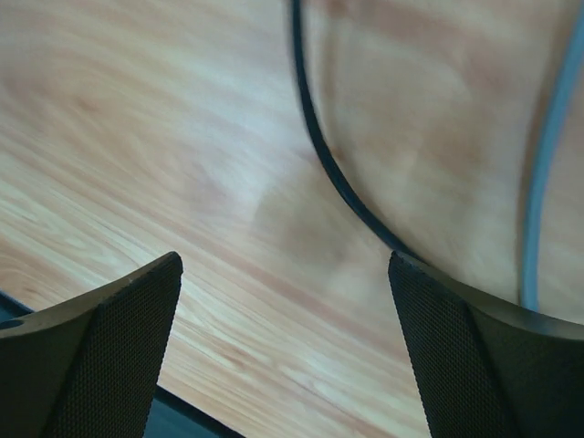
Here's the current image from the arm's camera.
I wonder if the spot at pixel (338, 405) is further away from the camera than the spot at pixel (261, 76). Yep.
What's the z-distance of the spot at pixel (139, 227) from the camera? About 217 mm.
What's the depth to the spot at pixel (88, 378)? About 82 mm.
How far into the scene is the spot at pixel (462, 201), counting from the camera? About 159 mm.
I need the actual distance from the spot at pixel (424, 36) to the spot at pixel (88, 378), not the on-screen one. About 164 mm.
Estimate how far from the lens the spot at pixel (424, 36) is. About 144 mm.
